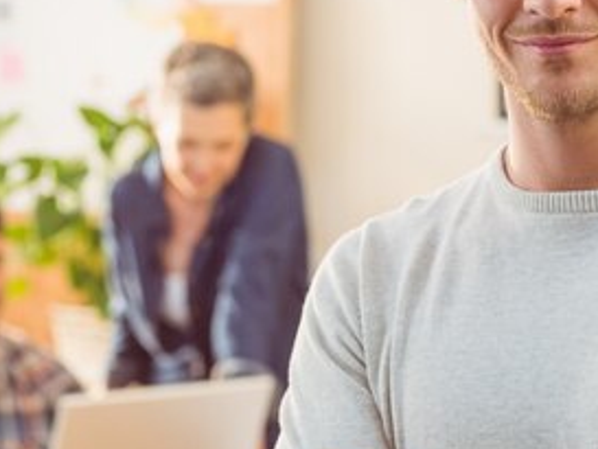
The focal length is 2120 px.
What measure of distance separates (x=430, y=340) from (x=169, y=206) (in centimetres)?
241

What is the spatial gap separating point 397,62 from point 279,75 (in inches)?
10.2

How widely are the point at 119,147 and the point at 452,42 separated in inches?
31.9

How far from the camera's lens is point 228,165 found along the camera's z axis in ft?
13.8

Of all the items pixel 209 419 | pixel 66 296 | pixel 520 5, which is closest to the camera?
pixel 520 5

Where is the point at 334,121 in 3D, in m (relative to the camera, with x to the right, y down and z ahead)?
(0.08, -0.23, 4.69)

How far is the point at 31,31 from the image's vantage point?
4882 mm

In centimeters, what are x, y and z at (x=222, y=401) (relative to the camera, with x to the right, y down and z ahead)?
(-12, 28, 331)

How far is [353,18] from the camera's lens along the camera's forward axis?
15.2ft

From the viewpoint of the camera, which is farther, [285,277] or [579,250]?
[285,277]

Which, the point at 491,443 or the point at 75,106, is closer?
the point at 491,443

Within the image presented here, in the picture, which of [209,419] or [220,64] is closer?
[209,419]

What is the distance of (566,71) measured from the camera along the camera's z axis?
1811 millimetres

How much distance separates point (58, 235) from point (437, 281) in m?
2.75

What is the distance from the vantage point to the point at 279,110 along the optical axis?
4.61 m

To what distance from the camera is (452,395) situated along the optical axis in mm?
1888

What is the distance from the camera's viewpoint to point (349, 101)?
184 inches

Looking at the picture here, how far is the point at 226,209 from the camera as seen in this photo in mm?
4269

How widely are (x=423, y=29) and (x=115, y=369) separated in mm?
984

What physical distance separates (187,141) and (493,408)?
235 cm

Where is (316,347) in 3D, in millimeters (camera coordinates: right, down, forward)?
(17, 117, 2025)

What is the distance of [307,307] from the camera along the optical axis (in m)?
2.07

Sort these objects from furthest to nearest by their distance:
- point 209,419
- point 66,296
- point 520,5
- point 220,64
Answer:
point 66,296, point 220,64, point 209,419, point 520,5
